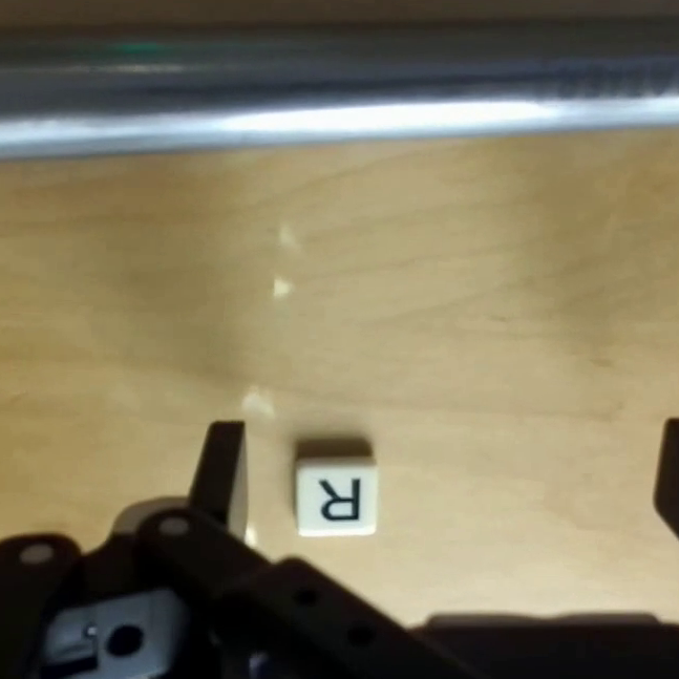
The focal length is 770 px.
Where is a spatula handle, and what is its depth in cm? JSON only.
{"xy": [359, 87], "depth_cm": 12.8}
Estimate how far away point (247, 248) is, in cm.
15.6
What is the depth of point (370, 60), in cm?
12.7
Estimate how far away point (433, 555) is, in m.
0.186
